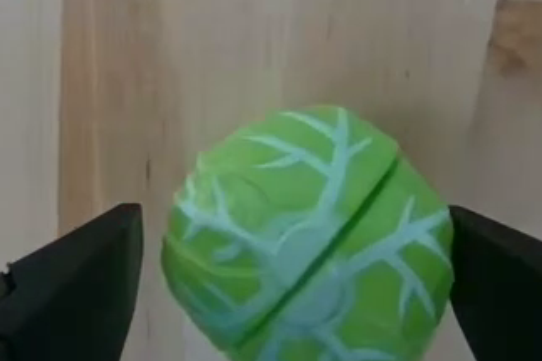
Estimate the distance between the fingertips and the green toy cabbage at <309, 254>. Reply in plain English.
The distance from the fingertips to the green toy cabbage at <309, 254> is 0.023 metres.
